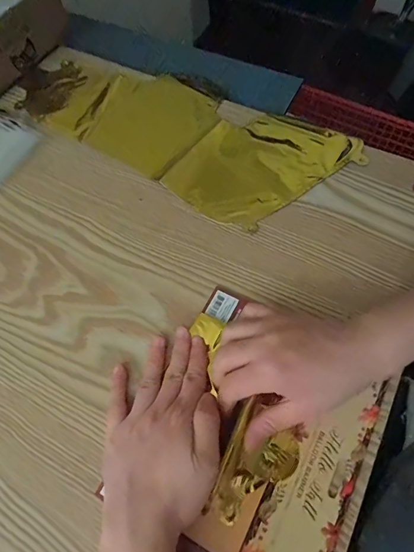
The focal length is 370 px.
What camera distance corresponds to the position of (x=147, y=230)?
38.4cm

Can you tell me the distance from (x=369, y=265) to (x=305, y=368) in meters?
0.152

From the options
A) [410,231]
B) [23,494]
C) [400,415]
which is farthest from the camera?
[400,415]

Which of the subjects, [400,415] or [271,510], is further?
[400,415]

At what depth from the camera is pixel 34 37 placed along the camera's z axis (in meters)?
0.498

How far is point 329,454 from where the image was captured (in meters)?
0.278

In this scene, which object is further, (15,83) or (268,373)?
(15,83)

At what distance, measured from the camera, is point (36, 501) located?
276mm

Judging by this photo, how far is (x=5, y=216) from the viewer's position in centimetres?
39.6

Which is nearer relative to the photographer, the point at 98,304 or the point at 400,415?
the point at 98,304

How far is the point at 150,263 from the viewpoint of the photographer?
1.195ft

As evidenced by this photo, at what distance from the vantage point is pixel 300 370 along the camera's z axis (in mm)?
250

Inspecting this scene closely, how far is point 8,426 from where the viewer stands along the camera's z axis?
0.989ft

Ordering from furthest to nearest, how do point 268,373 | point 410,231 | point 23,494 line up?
point 410,231 > point 23,494 > point 268,373

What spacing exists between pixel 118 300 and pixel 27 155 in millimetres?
221

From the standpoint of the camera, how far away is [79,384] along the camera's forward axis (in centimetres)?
31.4

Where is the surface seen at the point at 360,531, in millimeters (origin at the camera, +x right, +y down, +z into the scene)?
(154, 256, 373)

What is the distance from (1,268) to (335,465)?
0.346 m

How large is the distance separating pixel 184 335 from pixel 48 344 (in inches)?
4.84

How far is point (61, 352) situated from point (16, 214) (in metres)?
0.169

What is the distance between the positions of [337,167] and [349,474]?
0.992 feet

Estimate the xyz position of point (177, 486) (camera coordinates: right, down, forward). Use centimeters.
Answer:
(-1.9, 13.1, 23.2)

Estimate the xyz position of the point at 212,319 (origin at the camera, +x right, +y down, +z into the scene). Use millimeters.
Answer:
(5, 38, 328)
